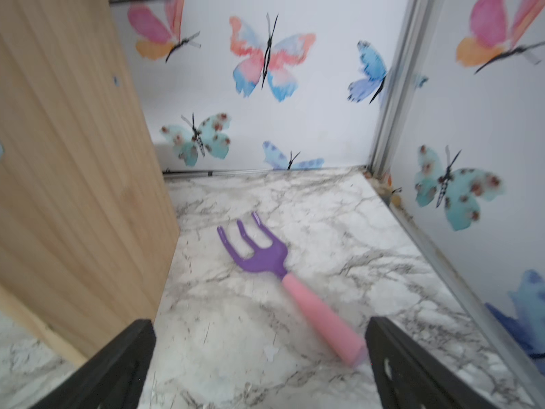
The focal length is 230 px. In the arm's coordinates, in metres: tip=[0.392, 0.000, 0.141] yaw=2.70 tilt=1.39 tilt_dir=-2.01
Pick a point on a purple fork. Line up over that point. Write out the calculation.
Purple fork: at (258, 255)
Going straight down, the gripper lands: below the image
Error right in the image ≈ 0.001 m
Error up in the image ≈ 0.164 m
Image right, in the arm's axes = (cos(yaw), sin(yaw)) = (cos(2.70), sin(2.70)) = (-0.904, 0.427)
Image up, in the arm's axes = (-sin(yaw), cos(yaw)) = (-0.427, -0.904)
Move = error right × image right + error up × image up = 0.001 × (-0.904, 0.427) + 0.164 × (-0.427, -0.904) = (-0.071, -0.148) m
Goal = tip + move = (0.392, 0.000) + (-0.071, -0.148) = (0.321, -0.148) m
Distance to move = √((-0.071)² + (-0.148)²) = 0.164 m
Lined up before moving (within 0.02 m)? 0.164 ≥ 0.02, so no
